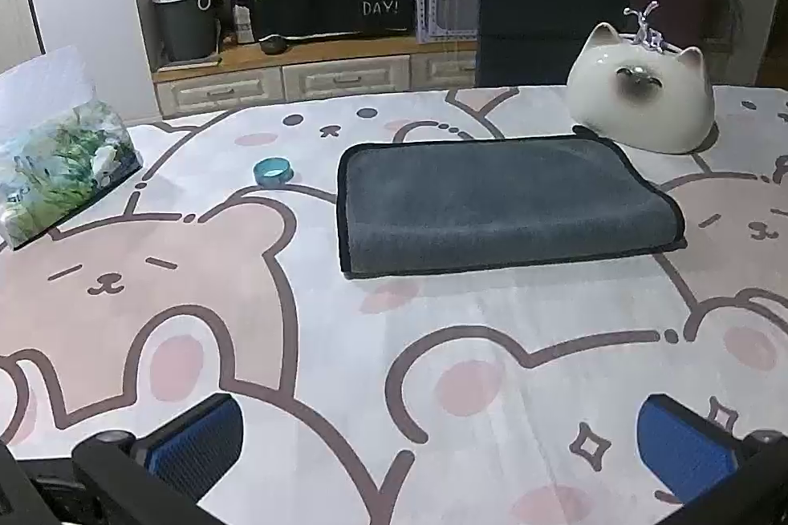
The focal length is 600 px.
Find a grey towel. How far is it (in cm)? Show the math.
Pixel: (421, 208)
Endpoints: (338, 212), (666, 194)
Size in pixels = sqrt((666 - 338)^2 + (212 - 194)^2) = 328 px
Real size: about 30.3 cm
Distance = focal length * real size / size in pixels = 600 * 30.3 / 328 = 55.4 cm
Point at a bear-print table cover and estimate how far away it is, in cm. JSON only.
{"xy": [425, 418], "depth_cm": 38.4}
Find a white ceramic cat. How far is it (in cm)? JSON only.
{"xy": [643, 93], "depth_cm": 60.6}
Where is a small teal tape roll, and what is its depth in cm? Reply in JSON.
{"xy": [274, 172], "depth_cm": 58.6}
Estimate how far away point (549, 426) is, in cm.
38.0
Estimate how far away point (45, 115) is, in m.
0.516
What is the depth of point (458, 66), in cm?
224.1
